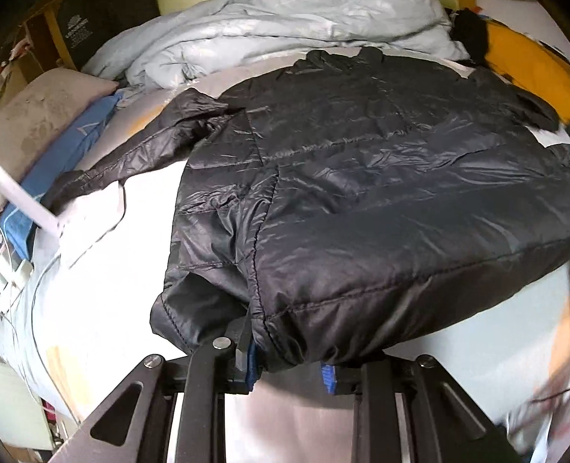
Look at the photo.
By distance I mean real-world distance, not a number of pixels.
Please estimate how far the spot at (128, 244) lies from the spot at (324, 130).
Around 24.7 centimetres, point to point.
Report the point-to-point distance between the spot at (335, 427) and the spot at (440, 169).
Best guess: 20.2 centimetres.
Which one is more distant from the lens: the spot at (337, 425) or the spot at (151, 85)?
The more distant is the spot at (151, 85).
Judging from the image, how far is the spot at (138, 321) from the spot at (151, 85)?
About 75.4 centimetres apart.
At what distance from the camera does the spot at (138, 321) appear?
Its depth is about 15.9 centimetres.
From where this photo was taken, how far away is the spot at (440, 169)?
The spot at (440, 169) sits about 15.3 centimetres away.
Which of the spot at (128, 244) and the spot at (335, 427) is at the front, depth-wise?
The spot at (335, 427), it seems.
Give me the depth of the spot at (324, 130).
That's 22.8 centimetres.
